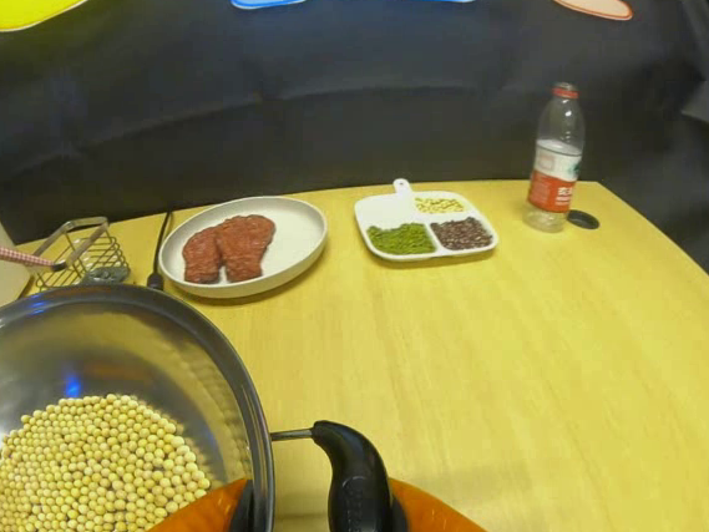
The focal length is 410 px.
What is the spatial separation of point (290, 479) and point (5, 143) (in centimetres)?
71.8

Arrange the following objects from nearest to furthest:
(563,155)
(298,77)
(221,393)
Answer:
(221,393), (563,155), (298,77)

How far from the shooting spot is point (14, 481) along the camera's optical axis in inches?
5.48

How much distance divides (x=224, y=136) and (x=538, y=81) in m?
0.501

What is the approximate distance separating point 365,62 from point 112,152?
1.343ft

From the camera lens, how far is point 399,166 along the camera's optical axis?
0.613 metres

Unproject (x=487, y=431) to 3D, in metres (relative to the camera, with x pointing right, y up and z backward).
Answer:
(0.104, -0.136, -0.265)

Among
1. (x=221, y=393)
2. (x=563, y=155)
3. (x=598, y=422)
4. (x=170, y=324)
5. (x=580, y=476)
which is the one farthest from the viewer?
(x=563, y=155)

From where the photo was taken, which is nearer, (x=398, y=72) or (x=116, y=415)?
(x=116, y=415)

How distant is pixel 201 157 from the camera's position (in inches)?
22.18

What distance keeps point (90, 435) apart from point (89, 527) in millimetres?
67

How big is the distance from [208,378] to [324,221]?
34.2 centimetres

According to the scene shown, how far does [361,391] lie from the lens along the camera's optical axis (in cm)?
30.5

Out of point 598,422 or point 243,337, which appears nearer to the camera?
point 598,422

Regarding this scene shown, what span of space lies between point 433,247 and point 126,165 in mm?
479

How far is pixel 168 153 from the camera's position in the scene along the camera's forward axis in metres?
0.550

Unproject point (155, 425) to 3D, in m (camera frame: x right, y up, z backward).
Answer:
(-0.110, -0.099, -0.186)

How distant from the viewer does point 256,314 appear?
392mm

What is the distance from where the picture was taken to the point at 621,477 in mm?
213

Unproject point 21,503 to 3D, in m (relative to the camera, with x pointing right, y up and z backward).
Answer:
(-0.187, -0.147, -0.127)

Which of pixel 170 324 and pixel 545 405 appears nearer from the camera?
pixel 170 324

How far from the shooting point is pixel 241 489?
11.2 cm

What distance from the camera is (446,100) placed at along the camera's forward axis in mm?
553
